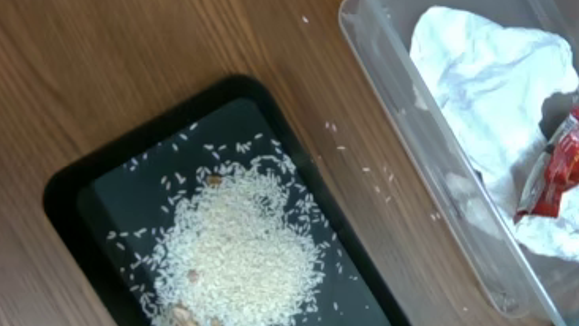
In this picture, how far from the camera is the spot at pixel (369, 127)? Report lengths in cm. 44.8
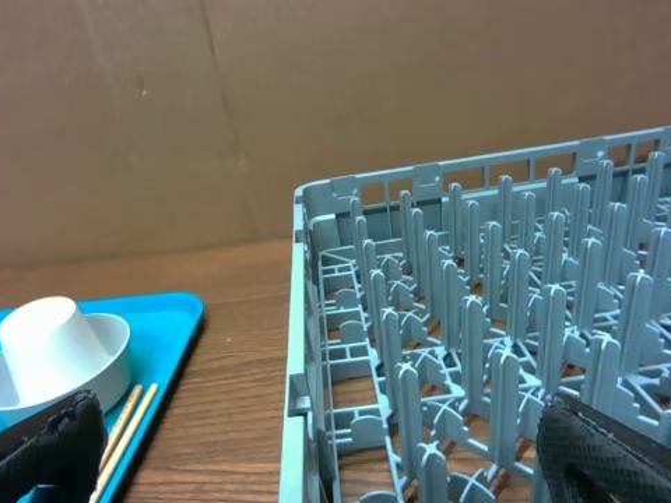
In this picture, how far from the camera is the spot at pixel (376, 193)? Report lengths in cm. 55.1
